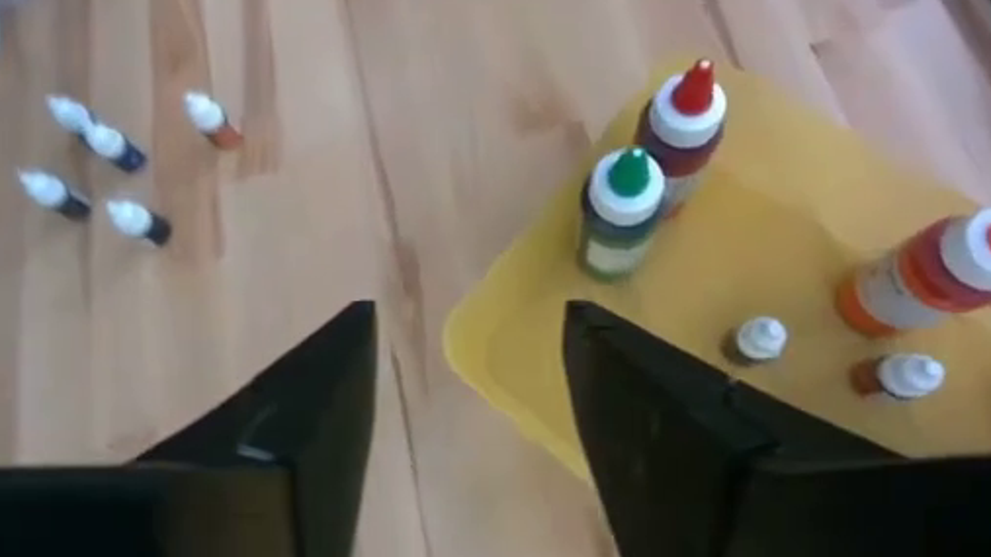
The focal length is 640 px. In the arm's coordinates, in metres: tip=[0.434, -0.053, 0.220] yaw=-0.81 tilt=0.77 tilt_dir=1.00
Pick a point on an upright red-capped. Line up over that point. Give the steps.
Upright red-capped: at (687, 104)
Where the gripper would land: (545, 432)
Offset right in the image ~ 0.066 m
Offset up in the image ~ 0.115 m
Image right, in the arm's axes = (cos(yaw), sin(yaw)) = (cos(-0.81), sin(-0.81)) = (0.689, -0.724)
Image up, in the arm's axes = (-sin(yaw), cos(yaw)) = (0.724, 0.689)
Move = offset right * image right + offset up * image up = 0.066 * (0.689, -0.724) + 0.115 * (0.724, 0.689) = (0.129, 0.031) m
Goal = tip + move = (0.434, -0.053) + (0.129, 0.031) = (0.563, -0.022) m
Length of the move = sqrt(0.129**2 + 0.031**2) = 0.133 m
Lined up before moving (within 0.02 m)? 0.133 >= 0.02, so no
